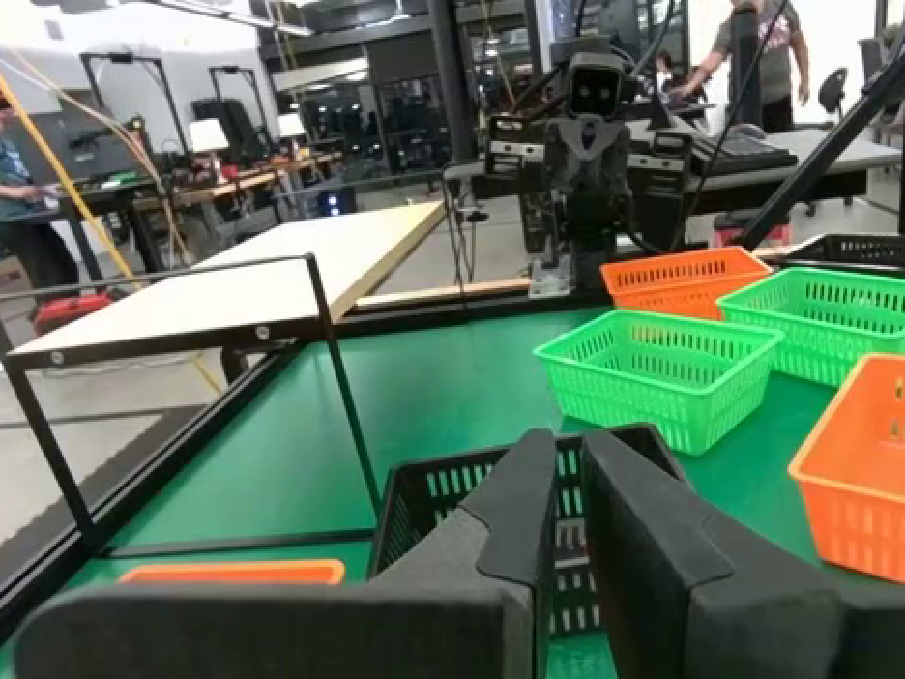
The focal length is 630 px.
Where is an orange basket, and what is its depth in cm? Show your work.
Position in the image: (675, 283)
Edge pixels: (613, 299), (763, 277)
Span in pixels = sqrt((763 - 613)**2 + (299 - 277)**2) = 152 px
True span ~ 14.2 cm
Depth = focal length * true span / span in pixels = 630 * 14.2 / 152 = 58.9 cm
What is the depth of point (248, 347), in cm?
35.9
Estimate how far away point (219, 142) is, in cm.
409.3
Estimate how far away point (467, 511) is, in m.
0.074
